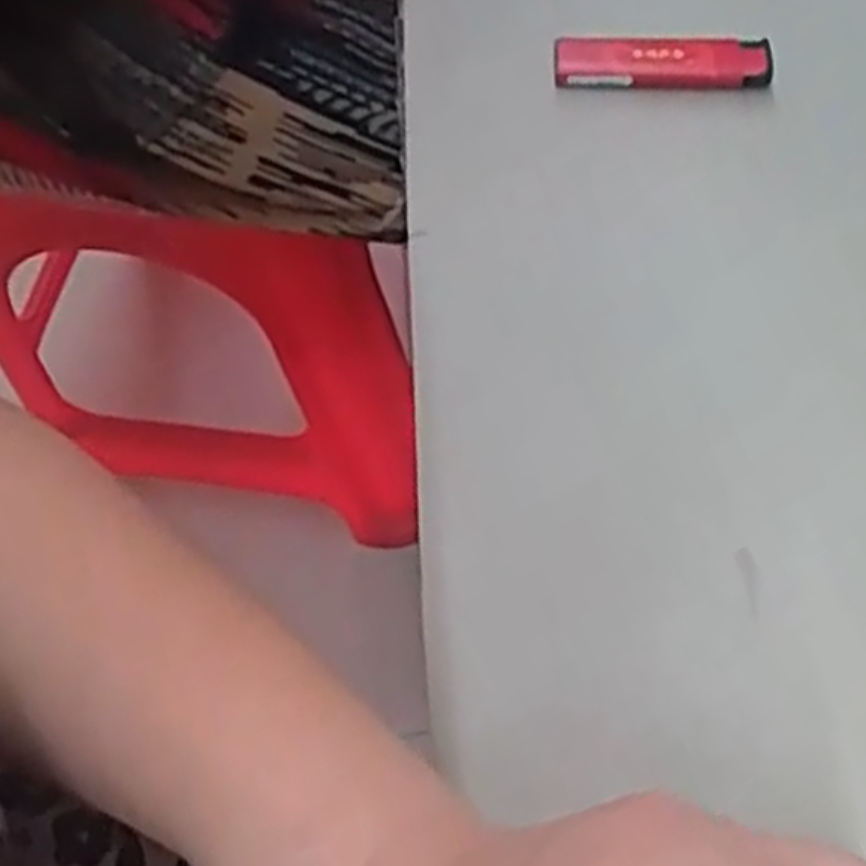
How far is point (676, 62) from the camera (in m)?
0.382
